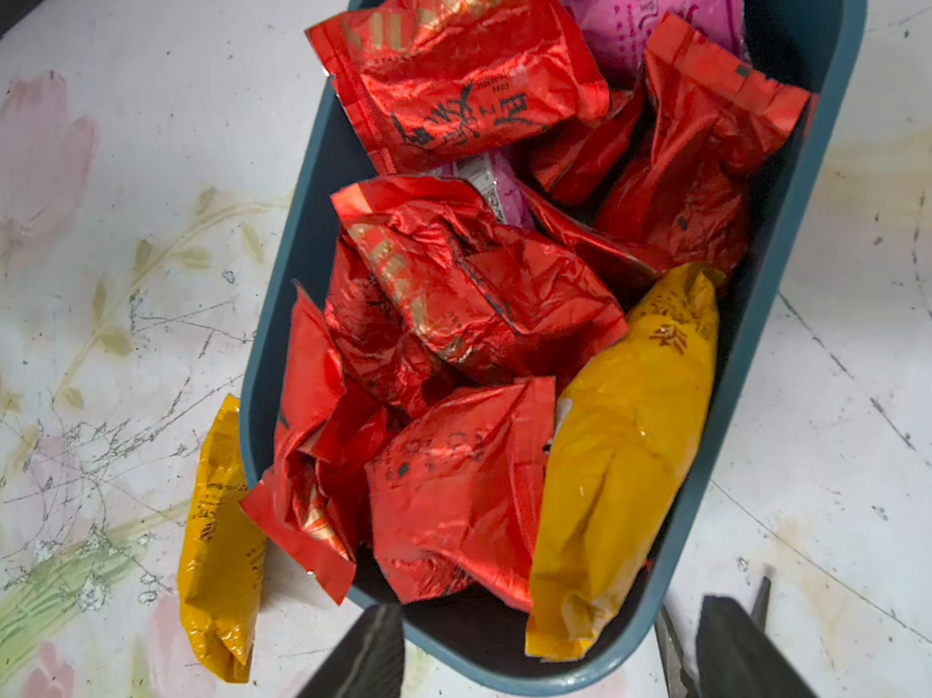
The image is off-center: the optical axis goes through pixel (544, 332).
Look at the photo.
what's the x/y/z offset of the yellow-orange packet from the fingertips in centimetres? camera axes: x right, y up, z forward (1.8, 2.3, 3.0)
